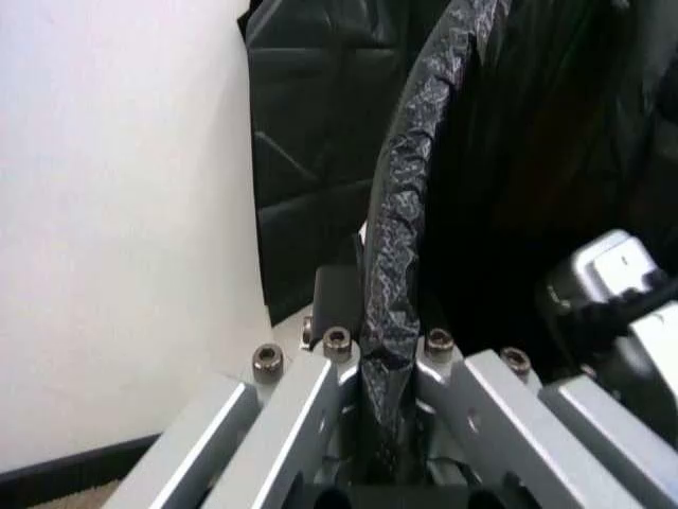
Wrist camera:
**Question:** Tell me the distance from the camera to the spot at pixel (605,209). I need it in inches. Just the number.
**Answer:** 6.4

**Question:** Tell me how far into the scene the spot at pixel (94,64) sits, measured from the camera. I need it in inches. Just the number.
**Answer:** 13.1

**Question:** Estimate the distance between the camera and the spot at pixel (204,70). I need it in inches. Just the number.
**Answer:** 14.3

